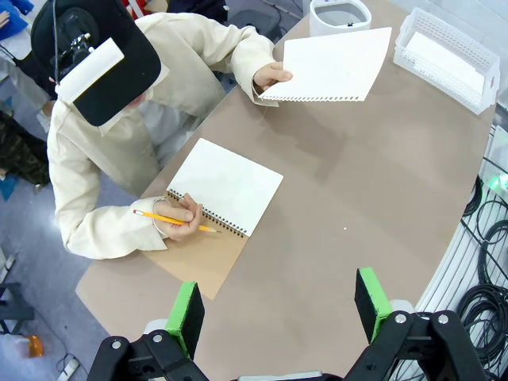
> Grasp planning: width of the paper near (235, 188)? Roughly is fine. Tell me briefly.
The paper near (235, 188) is approximately 137 mm in width.
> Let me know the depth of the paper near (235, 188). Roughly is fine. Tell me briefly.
The distance from the camera to the paper near (235, 188) is 578 mm.
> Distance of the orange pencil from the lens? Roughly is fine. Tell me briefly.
From the viewpoint of this photo, the orange pencil is 513 mm away.
